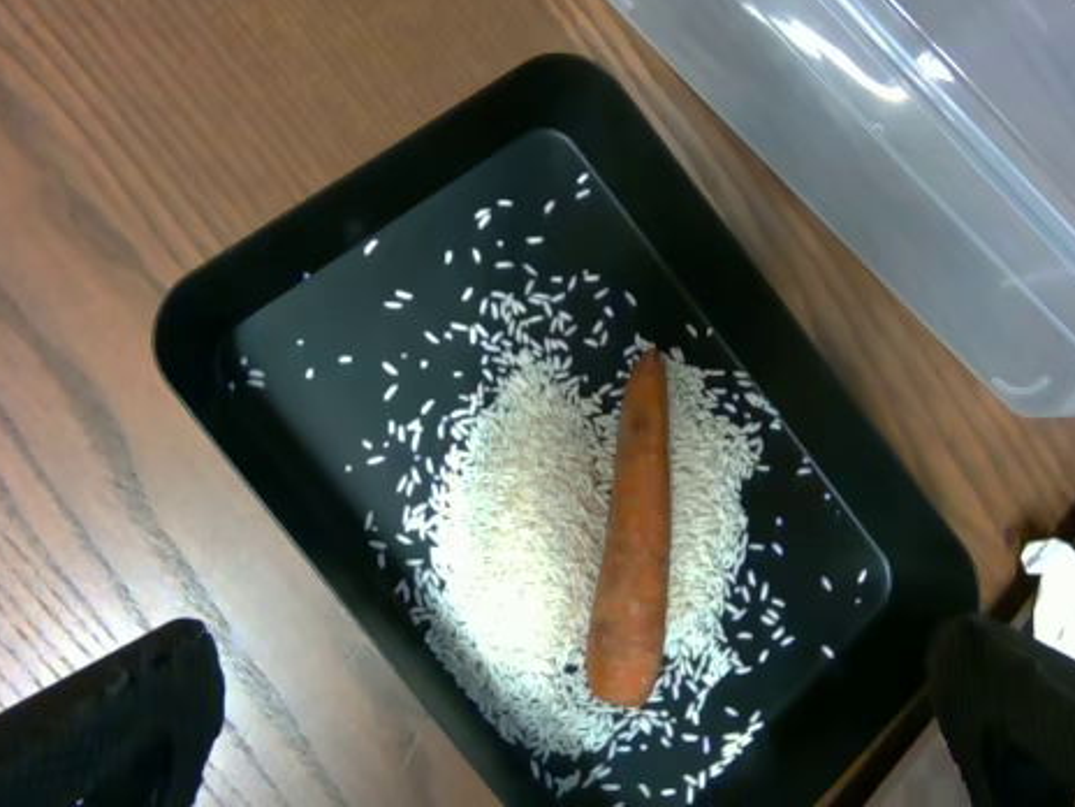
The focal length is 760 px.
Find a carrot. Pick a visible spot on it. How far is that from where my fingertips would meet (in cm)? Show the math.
Where the fingertips would meet: pixel (563, 657), depth: about 9.5 cm
Carrot: pixel (629, 611), depth: about 26.3 cm
Forward = object depth - fingertip depth = 26.3 - 9.5 = 16.8 cm
Right of the fingertips: about 2.1 cm
Down from the fingertips: about 4.3 cm
Straight-line distance = sqrt(forward^2 + right^2 + down^2) = sqrt(16.8^2 + 2.1^2 + 4.3^2) = 17.5 cm
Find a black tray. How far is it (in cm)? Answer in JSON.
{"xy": [552, 126], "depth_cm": 30.4}
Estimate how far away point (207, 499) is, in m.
0.26
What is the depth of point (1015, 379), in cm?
32.8
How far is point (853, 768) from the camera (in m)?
0.28
